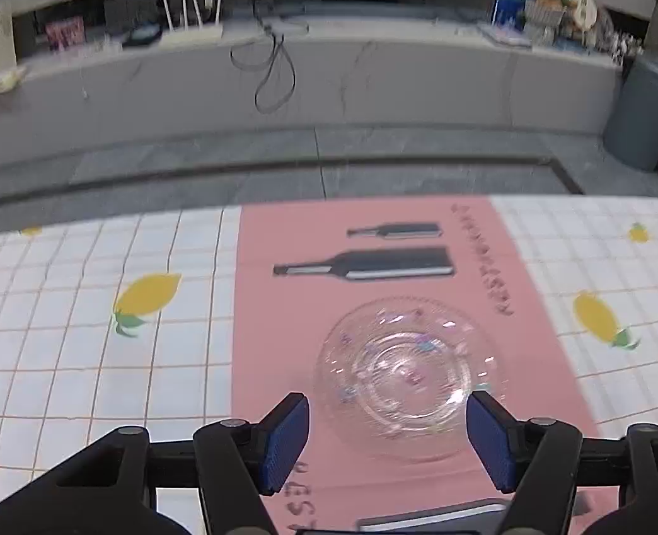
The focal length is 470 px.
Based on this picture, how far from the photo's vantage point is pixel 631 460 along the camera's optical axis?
0.07 metres

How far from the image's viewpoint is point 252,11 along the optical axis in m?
1.38

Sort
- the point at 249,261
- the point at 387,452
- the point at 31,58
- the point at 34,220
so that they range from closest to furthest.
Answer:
the point at 387,452 → the point at 249,261 → the point at 34,220 → the point at 31,58

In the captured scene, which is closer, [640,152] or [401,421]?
[401,421]

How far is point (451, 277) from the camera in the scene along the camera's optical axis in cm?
44.4

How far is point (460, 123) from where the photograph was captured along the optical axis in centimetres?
150.1

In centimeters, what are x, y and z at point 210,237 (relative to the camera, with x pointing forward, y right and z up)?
(48.0, -12.4, 3.1)

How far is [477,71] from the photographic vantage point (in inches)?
54.14

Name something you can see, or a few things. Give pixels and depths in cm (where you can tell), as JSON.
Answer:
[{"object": "clear glass plate", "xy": [406, 374]}, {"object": "table", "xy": [70, 336], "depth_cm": 38.8}]

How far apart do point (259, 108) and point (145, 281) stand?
1073 millimetres

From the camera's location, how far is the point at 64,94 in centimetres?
124.6

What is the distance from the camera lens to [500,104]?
4.789ft

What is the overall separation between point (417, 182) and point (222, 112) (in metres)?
0.64

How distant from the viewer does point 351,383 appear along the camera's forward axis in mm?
362

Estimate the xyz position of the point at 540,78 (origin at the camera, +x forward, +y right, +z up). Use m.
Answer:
(1.395, 0.699, 0.657)

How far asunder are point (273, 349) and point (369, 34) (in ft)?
4.02

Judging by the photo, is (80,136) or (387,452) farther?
(80,136)

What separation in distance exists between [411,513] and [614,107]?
173.4 centimetres
